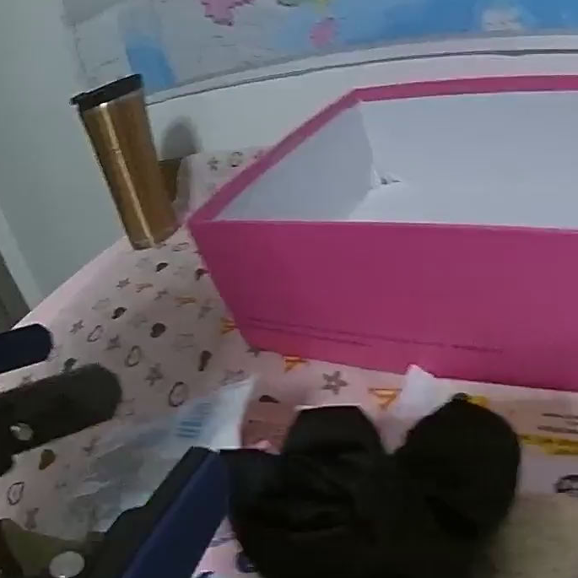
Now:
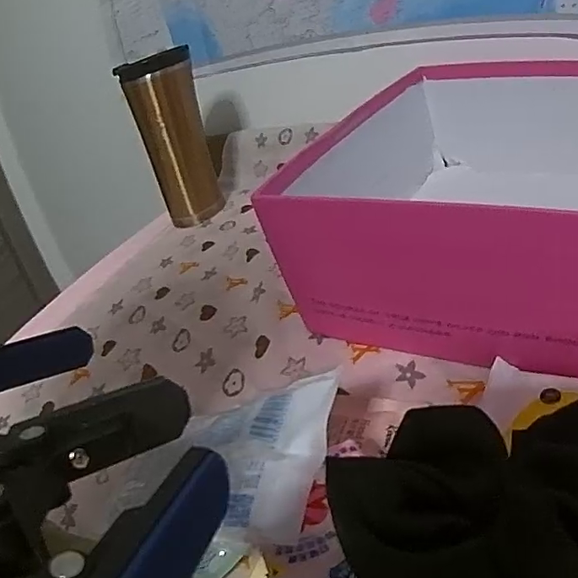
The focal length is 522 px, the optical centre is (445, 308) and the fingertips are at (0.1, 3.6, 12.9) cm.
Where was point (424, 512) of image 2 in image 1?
[308, 502]
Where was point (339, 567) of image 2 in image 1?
[242, 553]
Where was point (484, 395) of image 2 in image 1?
[399, 400]
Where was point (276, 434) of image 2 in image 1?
[197, 435]
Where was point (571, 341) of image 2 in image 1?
[479, 347]
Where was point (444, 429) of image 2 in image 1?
[329, 429]
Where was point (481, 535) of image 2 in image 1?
[358, 524]
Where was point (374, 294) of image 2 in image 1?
[306, 309]
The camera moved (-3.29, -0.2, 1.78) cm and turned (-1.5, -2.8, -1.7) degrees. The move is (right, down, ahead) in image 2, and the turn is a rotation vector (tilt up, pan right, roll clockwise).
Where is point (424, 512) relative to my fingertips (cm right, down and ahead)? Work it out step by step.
In image 1: (308, 502)
Lens distortion: too large to triangulate
Depth by eye ≈ 13.0 cm
Right of the camera ≈ -0.6 cm
Down from the camera ≈ 5.4 cm
Offset = (right, down, depth) - fingertips = (-0.6, 5.4, 13.0) - (0.1, 3.6, 12.9) = (-0.7, 1.8, 0.1) cm
Is that point where the fingertips would close? maybe
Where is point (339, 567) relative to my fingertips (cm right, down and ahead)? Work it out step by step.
In image 1: (242, 553)
Lens distortion: too large to triangulate
Depth by eye ≈ 15.4 cm
Right of the camera ≈ -3.5 cm
Down from the camera ≈ 8.5 cm
Offset = (right, down, depth) - fingertips = (-3.5, 8.5, 15.4) - (0.1, 3.6, 12.9) = (-3.6, 4.9, 2.5) cm
Is that point where the fingertips would close? no
